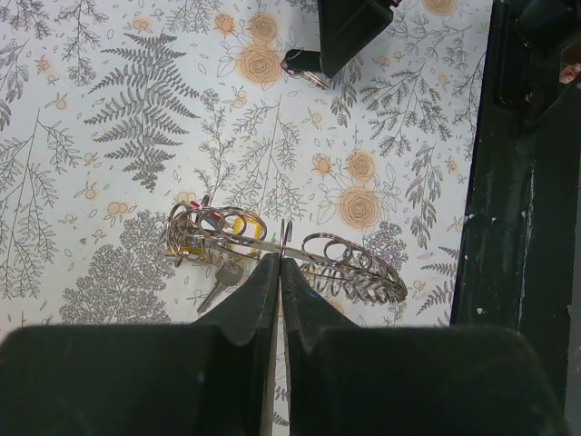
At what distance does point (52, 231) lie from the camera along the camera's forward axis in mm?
301

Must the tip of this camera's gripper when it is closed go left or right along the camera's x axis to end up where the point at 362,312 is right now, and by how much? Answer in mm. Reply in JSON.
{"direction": "right", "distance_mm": 74}

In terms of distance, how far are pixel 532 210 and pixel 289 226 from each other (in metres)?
0.26

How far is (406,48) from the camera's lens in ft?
1.24

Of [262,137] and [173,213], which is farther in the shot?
[262,137]

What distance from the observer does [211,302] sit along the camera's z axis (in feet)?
1.01

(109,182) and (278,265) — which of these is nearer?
(278,265)

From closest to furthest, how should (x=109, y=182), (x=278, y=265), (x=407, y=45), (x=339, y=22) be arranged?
1. (x=278, y=265)
2. (x=339, y=22)
3. (x=109, y=182)
4. (x=407, y=45)

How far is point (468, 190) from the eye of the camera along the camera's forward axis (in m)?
0.36

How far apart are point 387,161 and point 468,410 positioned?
34.3 centimetres

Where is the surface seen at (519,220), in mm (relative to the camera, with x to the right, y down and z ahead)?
(243, -1, 362)

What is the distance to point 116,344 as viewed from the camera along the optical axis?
0.106 ft

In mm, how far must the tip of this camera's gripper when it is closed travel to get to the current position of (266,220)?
179

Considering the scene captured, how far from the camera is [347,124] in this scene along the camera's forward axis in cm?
35.3

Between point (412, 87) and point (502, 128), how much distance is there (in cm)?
10.8

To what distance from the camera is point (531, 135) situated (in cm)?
38.1

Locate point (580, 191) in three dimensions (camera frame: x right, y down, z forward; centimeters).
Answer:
(31.9, -3.2, 37.7)

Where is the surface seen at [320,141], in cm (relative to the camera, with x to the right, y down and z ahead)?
(3.7, -7.8, 34.7)

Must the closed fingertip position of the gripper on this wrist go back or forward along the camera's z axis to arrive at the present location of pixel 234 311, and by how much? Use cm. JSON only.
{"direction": "back", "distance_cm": 6.2}

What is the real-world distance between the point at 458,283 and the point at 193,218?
0.26 meters

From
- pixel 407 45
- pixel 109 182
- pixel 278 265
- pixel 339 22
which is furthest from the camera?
pixel 407 45

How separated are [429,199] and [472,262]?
0.07 metres

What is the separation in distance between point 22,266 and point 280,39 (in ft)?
1.04

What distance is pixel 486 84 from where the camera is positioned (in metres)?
0.38

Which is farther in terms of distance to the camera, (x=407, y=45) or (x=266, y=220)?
(x=407, y=45)

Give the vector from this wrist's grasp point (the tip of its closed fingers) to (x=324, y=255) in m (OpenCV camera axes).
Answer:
(0.039, 0.014, 0.178)

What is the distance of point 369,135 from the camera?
355mm
